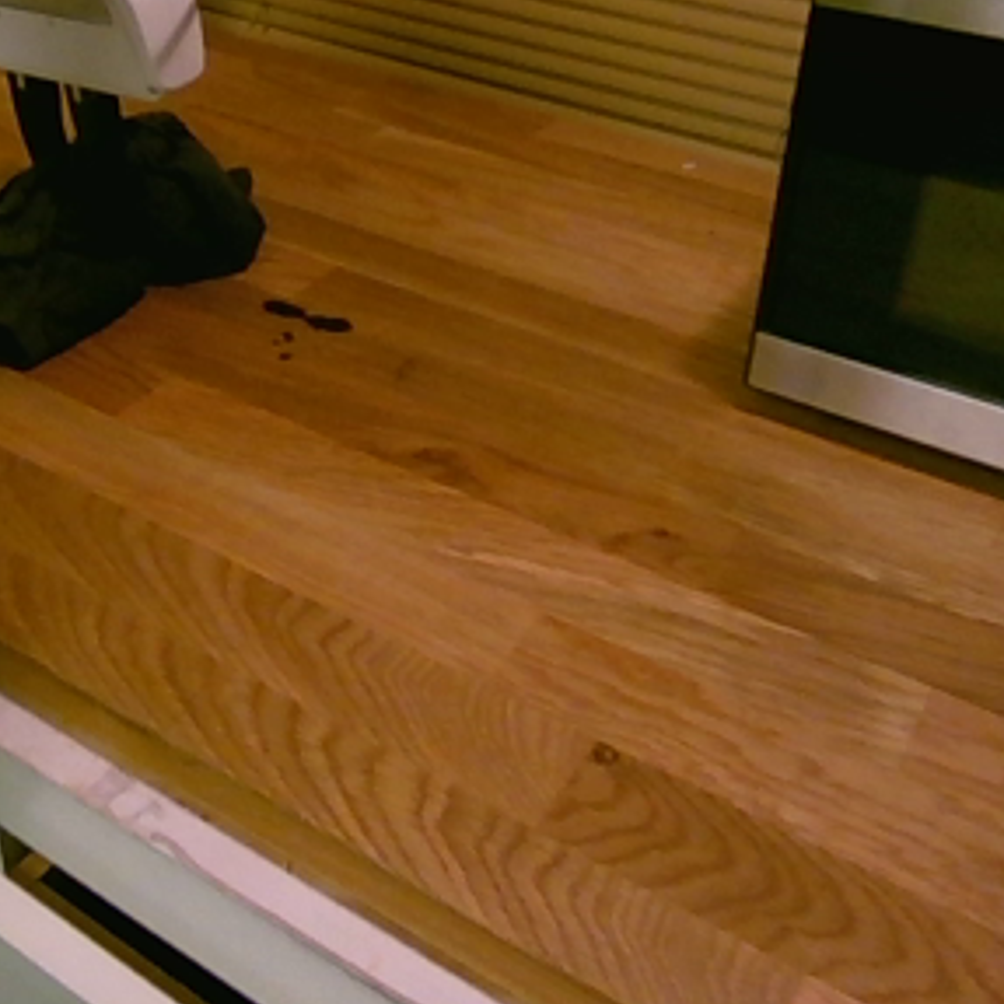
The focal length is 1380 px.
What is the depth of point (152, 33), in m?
0.687
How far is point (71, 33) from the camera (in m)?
0.728
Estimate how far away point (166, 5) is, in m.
0.691
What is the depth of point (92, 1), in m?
0.710
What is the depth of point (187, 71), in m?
0.709
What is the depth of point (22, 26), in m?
0.752
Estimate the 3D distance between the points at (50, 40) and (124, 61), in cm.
5.7
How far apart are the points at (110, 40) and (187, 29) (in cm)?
4.1
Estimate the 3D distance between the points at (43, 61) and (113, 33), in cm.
6.5
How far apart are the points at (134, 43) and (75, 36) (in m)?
0.046
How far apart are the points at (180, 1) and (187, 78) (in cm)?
3.9
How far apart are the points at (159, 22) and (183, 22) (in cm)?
1.6
